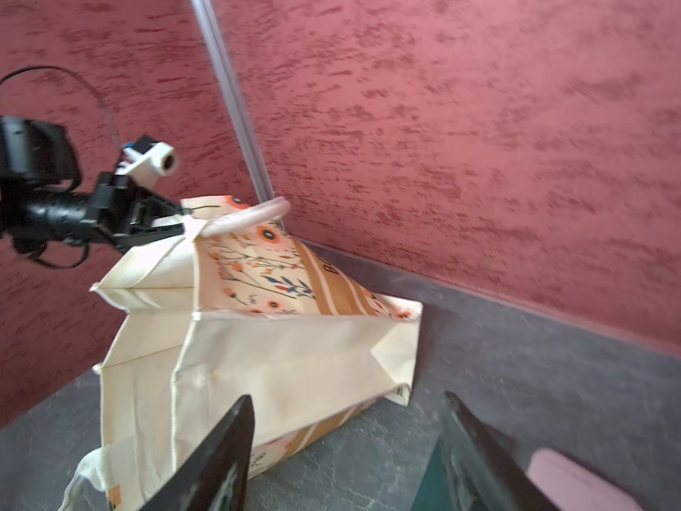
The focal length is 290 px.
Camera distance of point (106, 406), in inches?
Around 11.9 inches.
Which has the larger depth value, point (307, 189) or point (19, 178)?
That would be point (307, 189).
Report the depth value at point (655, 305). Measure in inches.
It's about 15.5 inches away.
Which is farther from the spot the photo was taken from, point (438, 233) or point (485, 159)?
That would be point (438, 233).
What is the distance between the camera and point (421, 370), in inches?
Roughly 17.5 inches from the viewpoint.
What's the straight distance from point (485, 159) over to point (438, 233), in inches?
Looks like 6.4 inches.
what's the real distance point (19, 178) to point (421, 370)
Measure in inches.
Close to 21.4 inches.
